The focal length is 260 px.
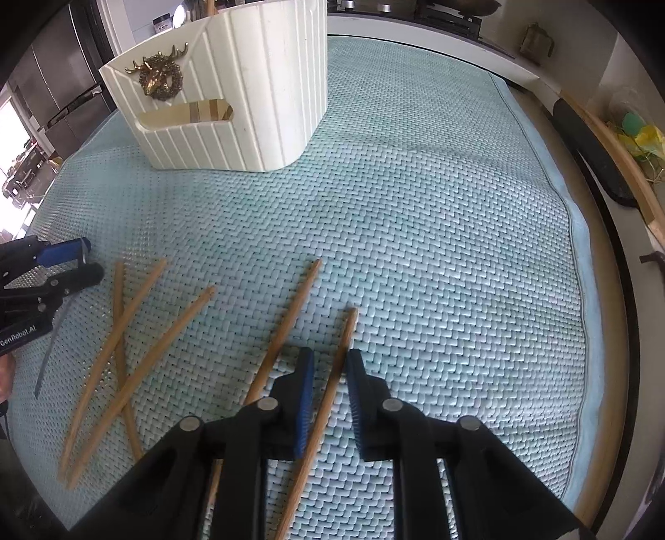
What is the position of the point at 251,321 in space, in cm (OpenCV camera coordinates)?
(-4.2, 1.8, 13.4)

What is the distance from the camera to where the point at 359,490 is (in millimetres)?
100

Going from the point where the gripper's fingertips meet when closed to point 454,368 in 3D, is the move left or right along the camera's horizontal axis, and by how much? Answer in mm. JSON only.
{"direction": "right", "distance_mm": 68}

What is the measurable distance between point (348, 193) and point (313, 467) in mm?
168

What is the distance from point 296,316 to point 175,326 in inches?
2.63

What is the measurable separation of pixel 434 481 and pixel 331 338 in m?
0.092

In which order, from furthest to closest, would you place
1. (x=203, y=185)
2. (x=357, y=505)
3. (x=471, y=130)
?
(x=471, y=130)
(x=203, y=185)
(x=357, y=505)

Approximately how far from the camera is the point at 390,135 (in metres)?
0.193

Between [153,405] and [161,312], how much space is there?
0.059 meters

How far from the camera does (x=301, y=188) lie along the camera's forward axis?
0.168 meters

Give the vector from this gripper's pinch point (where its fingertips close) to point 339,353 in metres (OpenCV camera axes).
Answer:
(0.004, -0.003, -0.004)

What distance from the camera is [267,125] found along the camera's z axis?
134mm

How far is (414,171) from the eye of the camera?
0.175 m

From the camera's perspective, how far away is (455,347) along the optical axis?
0.420 ft

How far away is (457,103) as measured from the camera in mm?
234

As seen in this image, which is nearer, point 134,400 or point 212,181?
point 134,400

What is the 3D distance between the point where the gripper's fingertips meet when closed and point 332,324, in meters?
0.018

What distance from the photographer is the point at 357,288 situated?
141mm

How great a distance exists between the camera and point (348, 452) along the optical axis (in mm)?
108

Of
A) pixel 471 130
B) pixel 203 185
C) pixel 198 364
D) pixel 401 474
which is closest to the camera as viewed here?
pixel 401 474

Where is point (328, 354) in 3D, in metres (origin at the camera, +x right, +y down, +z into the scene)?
(0.000, 0.035, 0.128)

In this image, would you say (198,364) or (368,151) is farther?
(368,151)

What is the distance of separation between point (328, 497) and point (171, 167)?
268 millimetres

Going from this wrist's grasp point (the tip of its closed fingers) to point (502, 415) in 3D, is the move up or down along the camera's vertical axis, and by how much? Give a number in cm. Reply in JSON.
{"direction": "down", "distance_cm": 3.9}

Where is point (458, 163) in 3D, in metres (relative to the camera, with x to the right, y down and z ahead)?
(0.110, -0.105, 0.178)

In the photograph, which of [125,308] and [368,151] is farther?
[368,151]

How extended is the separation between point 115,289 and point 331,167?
0.187 m
